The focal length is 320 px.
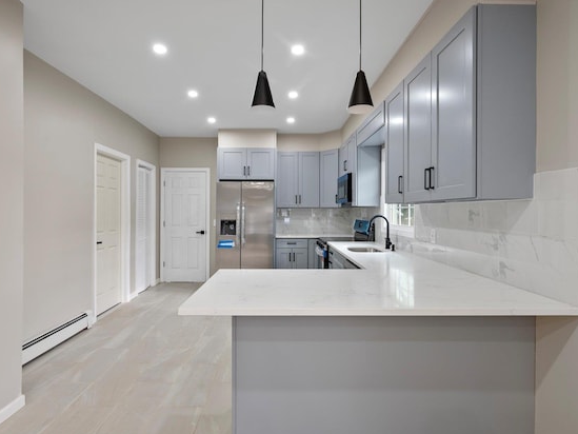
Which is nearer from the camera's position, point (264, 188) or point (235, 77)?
point (235, 77)

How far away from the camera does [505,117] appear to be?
1.53 metres

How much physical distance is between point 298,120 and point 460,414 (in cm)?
406

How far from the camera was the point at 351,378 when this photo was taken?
1492mm

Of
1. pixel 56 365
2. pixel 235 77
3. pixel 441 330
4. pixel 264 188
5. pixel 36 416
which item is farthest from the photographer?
pixel 264 188

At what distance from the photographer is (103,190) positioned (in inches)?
156

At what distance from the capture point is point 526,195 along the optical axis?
1.55 meters

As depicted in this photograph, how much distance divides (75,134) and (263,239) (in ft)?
9.33

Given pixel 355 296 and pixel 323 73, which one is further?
pixel 323 73

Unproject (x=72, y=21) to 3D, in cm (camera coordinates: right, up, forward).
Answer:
(-159, 143, 227)

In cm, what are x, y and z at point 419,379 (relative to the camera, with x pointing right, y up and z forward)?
(61, -76, 150)

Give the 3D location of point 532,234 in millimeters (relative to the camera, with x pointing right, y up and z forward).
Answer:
(1165, -83, 1547)

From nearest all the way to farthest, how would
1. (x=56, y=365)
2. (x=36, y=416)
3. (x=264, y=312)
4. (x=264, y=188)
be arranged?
(x=264, y=312) < (x=36, y=416) < (x=56, y=365) < (x=264, y=188)

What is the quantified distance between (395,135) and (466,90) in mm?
920

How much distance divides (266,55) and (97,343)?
3.20 meters

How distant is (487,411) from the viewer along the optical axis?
1.51 meters

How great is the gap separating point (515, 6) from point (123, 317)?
177 inches

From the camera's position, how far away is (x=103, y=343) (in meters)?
3.10

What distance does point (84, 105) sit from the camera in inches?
135

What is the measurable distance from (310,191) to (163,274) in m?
3.04

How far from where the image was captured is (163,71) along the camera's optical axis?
307 cm

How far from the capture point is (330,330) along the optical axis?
150cm
